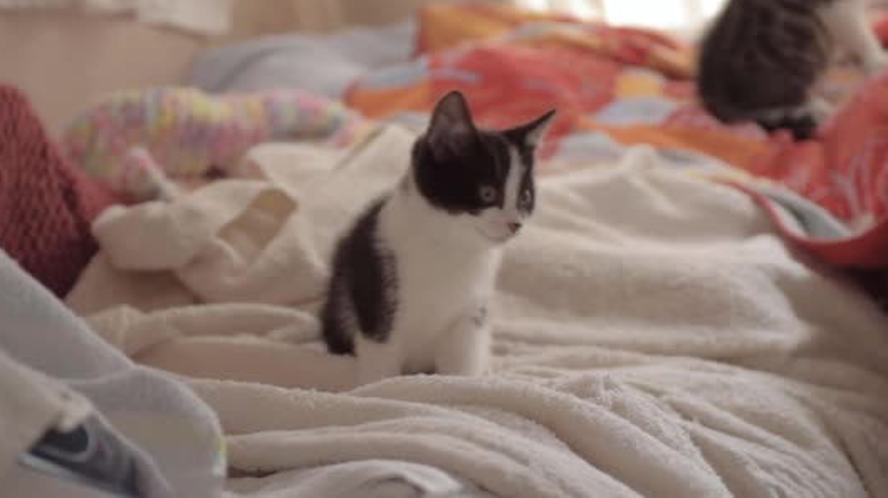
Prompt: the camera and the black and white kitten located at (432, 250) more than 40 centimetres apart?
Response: yes

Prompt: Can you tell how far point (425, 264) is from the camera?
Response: about 87.7 centimetres

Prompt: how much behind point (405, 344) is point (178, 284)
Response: about 14.0 centimetres

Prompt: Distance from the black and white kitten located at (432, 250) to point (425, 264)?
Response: about 0.9 centimetres

